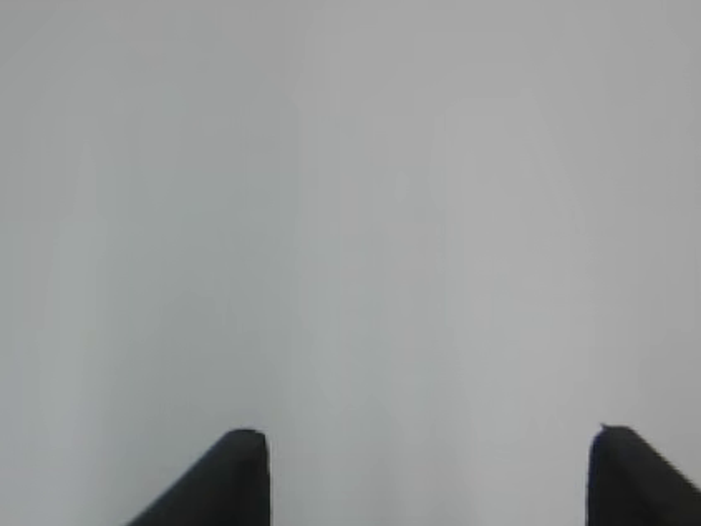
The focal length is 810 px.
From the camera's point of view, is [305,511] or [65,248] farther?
[65,248]

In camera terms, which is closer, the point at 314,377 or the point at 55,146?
the point at 314,377

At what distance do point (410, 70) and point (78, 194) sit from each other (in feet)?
0.555

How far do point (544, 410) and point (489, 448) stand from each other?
28 mm

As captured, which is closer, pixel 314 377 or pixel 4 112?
pixel 314 377

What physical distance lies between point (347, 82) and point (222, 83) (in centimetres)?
6.1

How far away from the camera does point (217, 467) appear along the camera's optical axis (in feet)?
0.344

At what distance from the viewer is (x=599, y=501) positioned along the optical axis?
10.8cm

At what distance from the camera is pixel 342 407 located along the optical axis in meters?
0.343

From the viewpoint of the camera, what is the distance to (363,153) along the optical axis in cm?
39.0

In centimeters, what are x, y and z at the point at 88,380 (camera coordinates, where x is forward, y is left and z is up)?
(35.6, 11.0, -5.0)

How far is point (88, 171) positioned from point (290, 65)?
11.0cm

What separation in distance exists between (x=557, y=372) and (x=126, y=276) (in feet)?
0.639

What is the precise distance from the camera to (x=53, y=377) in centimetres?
35.8

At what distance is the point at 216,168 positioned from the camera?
39.3cm

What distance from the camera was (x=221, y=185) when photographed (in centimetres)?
39.0

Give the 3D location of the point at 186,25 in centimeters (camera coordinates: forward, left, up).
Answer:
(42.9, 8.3, 12.1)

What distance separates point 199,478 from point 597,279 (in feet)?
0.931

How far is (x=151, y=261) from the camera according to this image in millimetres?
377

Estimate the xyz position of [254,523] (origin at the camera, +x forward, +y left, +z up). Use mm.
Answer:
(110, 13, -35)

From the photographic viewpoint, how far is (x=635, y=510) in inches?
3.67
